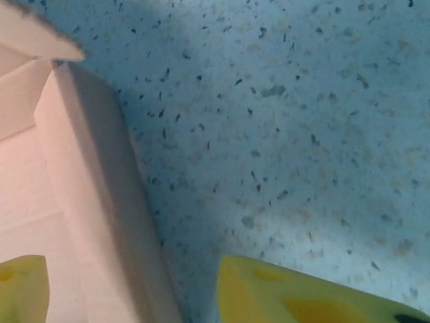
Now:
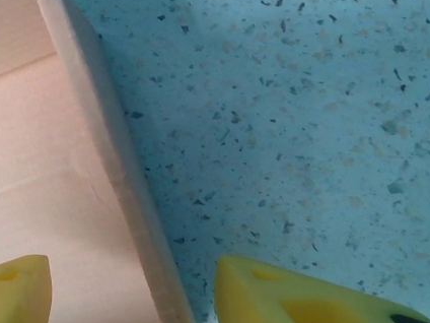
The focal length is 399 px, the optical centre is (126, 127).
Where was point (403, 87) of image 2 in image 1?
[258, 187]
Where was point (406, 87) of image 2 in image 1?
[261, 187]
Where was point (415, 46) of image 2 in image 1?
[267, 151]
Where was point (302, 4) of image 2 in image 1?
[178, 115]
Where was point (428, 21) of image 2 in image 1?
[278, 130]
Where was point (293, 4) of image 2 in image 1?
[171, 115]
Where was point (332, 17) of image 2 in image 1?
[201, 126]
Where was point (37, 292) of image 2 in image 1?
on the gripper
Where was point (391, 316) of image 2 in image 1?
on the gripper
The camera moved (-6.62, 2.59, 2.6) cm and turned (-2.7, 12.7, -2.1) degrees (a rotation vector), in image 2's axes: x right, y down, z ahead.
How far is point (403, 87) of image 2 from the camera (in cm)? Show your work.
Same point in image 1: (258, 187)
Lens distortion: small
Corrected for the turn = (258, 187) rotated by (2.7, -12.7, 2.1) degrees = (163, 169)
Shift in x = 163 − 403 = -240 px
Pixels from centre = 163 − 126 = 37 px
Depth = (focal length × move right − pixels from centre × move ahead) / shift = (399 × (-6.62) − 37 × 2.6) / (-240) = (-2641.38 − 96.2) / (-240) = -2737.58 / (-240) = 11.4 cm
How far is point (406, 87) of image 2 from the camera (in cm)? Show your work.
Same point in image 1: (261, 187)
Lens distortion: small
Corrected for the turn = (261, 187) rotated by (2.7, -12.7, 2.1) degrees = (166, 169)
Shift in x = 166 − 406 = -240 px
Pixels from centre = 166 − 126 = 40 px
Depth = (focal length × move right − pixels from centre × move ahead) / shift = (399 × (-6.62) − 40 × 2.6) / (-240) = (-2641.38 − 104) / (-240) = -2745.38 / (-240) = 11.4 cm
